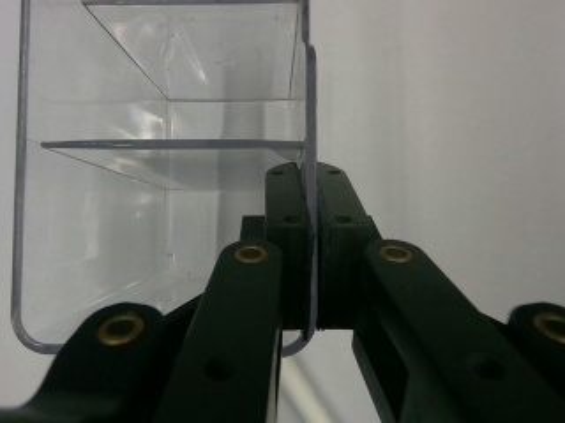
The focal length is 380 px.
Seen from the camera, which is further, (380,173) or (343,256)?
(380,173)

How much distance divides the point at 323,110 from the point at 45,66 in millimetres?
153

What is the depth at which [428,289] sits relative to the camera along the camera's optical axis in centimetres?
6.8

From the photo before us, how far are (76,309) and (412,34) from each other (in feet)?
0.74

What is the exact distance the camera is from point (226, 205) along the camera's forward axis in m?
0.21

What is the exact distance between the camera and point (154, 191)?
7.64 inches

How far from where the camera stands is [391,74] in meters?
0.23

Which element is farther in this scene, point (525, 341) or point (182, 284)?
point (182, 284)

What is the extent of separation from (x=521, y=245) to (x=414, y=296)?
183 mm

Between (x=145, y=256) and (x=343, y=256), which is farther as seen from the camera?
(x=145, y=256)

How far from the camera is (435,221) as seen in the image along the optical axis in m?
0.22

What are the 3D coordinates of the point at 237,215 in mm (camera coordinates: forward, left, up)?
(207, 24, -2)

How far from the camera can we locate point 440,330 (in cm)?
5.9

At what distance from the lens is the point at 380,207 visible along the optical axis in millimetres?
220

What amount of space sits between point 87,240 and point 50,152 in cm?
3.9

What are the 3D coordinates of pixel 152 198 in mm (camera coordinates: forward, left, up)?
(193, 66, 7)

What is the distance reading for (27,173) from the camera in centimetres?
10.0

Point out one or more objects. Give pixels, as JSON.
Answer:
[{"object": "clear box", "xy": [158, 133]}]
